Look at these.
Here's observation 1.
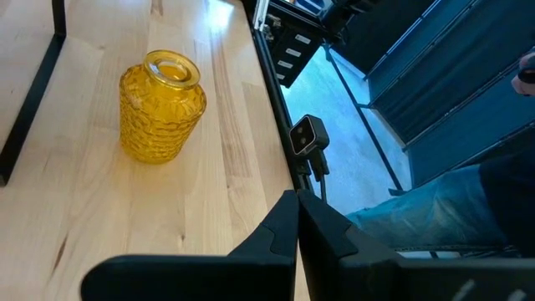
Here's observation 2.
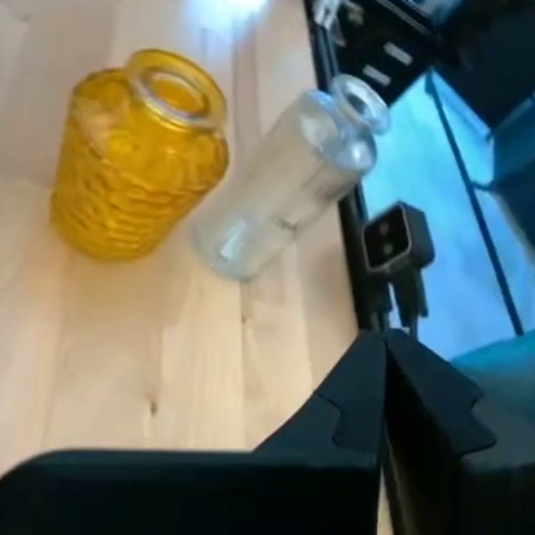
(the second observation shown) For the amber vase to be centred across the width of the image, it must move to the right.
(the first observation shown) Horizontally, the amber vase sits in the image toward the left.
